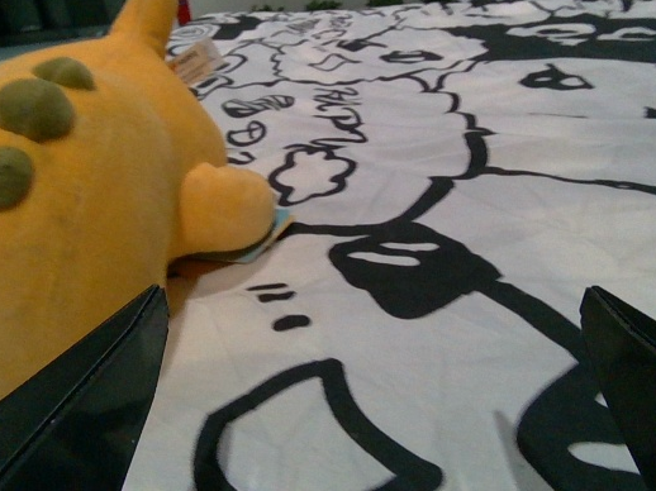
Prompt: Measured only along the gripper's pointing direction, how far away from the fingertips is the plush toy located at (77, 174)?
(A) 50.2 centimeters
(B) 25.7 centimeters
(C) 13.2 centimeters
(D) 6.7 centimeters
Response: D

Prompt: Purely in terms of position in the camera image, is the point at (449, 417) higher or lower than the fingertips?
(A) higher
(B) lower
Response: B

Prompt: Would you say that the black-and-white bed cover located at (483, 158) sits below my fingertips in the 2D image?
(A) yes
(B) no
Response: B

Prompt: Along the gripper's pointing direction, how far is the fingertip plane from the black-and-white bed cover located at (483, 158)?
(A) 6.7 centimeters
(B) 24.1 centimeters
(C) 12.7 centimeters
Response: B

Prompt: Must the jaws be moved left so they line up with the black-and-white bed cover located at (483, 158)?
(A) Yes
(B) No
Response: B

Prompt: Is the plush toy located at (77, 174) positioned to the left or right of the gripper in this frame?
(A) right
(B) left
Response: B

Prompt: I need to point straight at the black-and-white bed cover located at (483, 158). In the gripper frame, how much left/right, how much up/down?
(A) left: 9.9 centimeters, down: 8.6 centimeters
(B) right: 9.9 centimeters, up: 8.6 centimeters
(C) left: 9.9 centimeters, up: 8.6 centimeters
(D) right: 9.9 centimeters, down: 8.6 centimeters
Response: D

